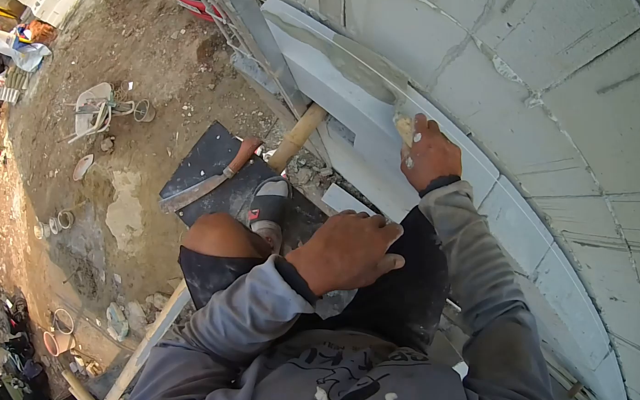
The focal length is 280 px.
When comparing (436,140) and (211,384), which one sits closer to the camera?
(211,384)

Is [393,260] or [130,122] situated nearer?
[393,260]

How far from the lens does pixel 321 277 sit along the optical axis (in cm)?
27.2

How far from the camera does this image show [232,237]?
341 mm

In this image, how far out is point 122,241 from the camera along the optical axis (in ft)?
9.070

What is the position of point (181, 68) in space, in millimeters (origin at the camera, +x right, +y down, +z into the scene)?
(-1722, -1644, 2970)

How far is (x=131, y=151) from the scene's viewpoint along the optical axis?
2983 mm

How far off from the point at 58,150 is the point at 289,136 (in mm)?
5413

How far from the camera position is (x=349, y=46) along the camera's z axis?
391 mm

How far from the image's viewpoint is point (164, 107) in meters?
2.989

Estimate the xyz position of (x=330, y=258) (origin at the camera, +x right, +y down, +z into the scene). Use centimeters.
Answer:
(1.1, 5.8, 27.8)

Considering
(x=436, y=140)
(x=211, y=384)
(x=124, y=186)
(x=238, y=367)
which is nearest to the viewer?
(x=211, y=384)

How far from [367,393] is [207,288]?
22.5 cm

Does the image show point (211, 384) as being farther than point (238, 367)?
No

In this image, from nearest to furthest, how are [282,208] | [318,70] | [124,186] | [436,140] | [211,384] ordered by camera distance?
1. [211,384]
2. [436,140]
3. [318,70]
4. [282,208]
5. [124,186]

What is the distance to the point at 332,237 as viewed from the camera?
0.965ft

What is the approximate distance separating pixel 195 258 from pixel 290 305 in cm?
14.0

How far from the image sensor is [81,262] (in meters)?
3.192

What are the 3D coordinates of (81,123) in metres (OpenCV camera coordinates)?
(-3.328, -1.012, 2.806)

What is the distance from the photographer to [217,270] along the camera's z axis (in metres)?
0.320

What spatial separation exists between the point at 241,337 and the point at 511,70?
0.439 meters

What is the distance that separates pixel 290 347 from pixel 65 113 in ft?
18.872

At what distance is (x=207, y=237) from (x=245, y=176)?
47.2 centimetres
